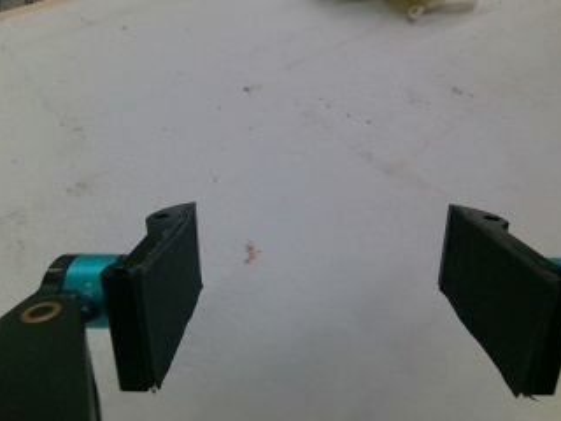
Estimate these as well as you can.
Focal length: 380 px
(1) Is the point at <383, 286> in excess of 0.1 meters from the lens?
Solution: Yes
(2) How far apart are the point at <356, 404> and the point at <383, 286> in real space, point to point? (in metres) Reply in plain English.
Solution: A straight line from the point at <356, 404> to the point at <383, 286> would be 0.051 meters long.
(3) Find the depth of the point at <311, 93>. (in metres) Reply in plain English.
Solution: In this image, the depth of the point at <311, 93> is roughly 0.265 meters.
